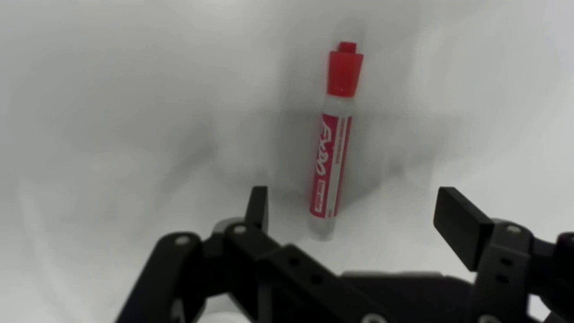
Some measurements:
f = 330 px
<question>How much does the red marker measure along its longest side? Report lengths in metres.</question>
<answer>About 0.115m.</answer>
<question>Determine the physical width of the red marker. Report lengths in metres.</question>
<answer>About 0.016m.</answer>
<question>Say the depth of the red marker. Report lengths in metres.</question>
<answer>About 0.176m.</answer>
